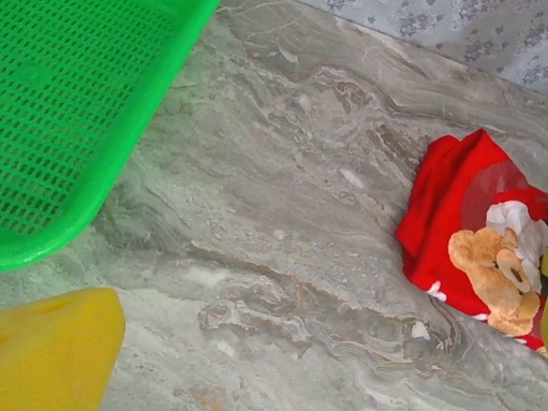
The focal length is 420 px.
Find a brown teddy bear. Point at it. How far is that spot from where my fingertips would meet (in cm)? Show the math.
Where the fingertips would meet: at (331, 312), depth ~ 9.3 cm
Brown teddy bear: at (484, 254), depth ~ 46.6 cm
Ahead = object depth - fingertip depth = 46.6 - 9.3 = 37.3 cm
Right of the fingertips ~ 17.4 cm
Down from the fingertips ~ 7.7 cm
Total distance = sqrt(ahead**2 + right**2 + down**2) = sqrt(37.3**2 + 17.4**2 + 7.7**2) = 41.9 cm
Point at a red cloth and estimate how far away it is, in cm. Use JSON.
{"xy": [467, 175], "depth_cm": 50.2}
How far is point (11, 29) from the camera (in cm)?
41.5
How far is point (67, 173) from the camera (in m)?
0.381
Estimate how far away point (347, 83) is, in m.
0.558
